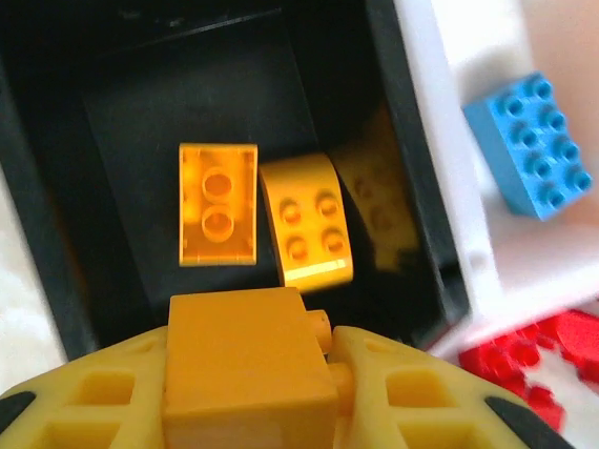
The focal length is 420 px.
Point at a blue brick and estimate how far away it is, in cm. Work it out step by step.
Pixel: (533, 144)
Endpoints: (501, 88), (559, 209)
Span in pixels = √((559 - 501)² + (209 - 88)²) = 134 px
Physical span ≈ 6.3 cm
Distance = focal length · physical span / span in pixels = 420 · 6.3 / 134 = 19.7 cm
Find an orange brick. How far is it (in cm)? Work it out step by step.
Pixel: (240, 339)
Endpoints: (166, 368), (327, 368)
Span in pixels = 327 - 166 = 161 px
Physical span ≈ 2.7 cm
Distance = focal length · physical span / span in pixels = 420 · 2.7 / 161 = 7.0 cm
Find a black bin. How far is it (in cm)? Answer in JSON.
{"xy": [21, 155], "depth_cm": 10.9}
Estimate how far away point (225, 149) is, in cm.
17.0
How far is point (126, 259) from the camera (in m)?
0.176
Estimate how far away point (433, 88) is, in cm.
12.4
